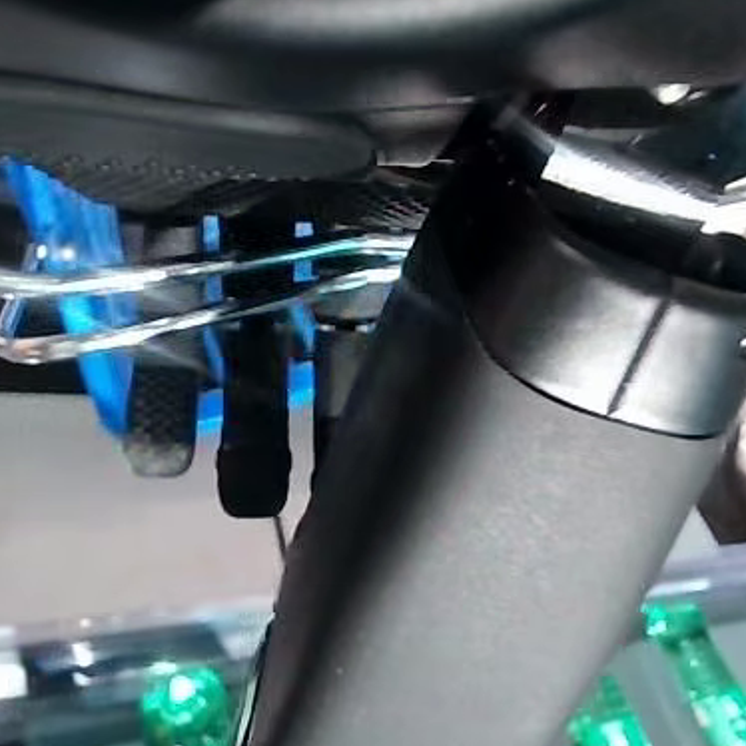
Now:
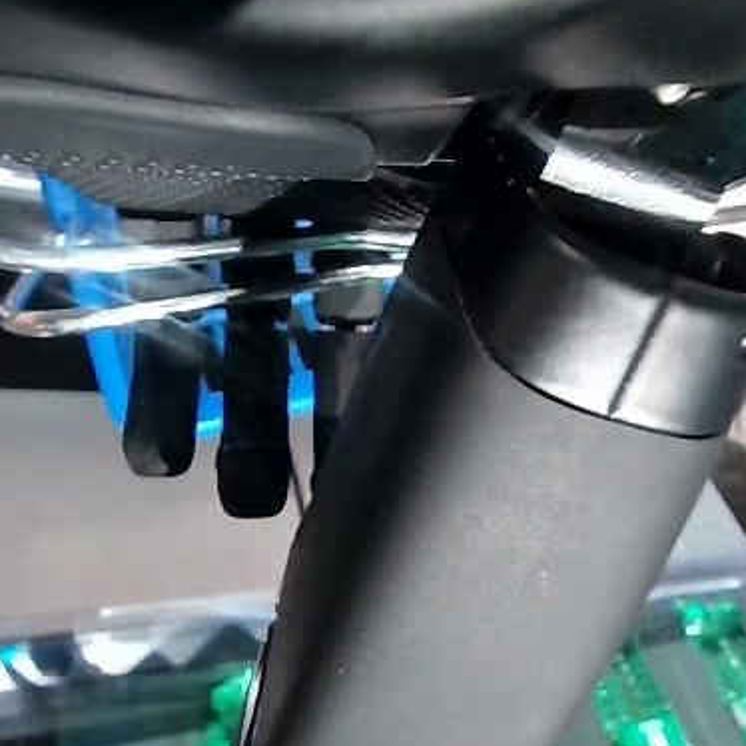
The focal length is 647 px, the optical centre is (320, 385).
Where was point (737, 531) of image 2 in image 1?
[706, 533]
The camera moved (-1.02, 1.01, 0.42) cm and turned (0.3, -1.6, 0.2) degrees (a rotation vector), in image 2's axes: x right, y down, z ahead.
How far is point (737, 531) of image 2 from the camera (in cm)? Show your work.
Same point in image 1: (706, 533)
Lens distortion: small
With the camera's turn undone = (706, 533) rotated by (-0.3, 1.6, -0.2) degrees = (732, 538)
Shift in y = 538 - 531 = 7 px, too small to triangulate
Estimated depth ≈ 118.6 cm
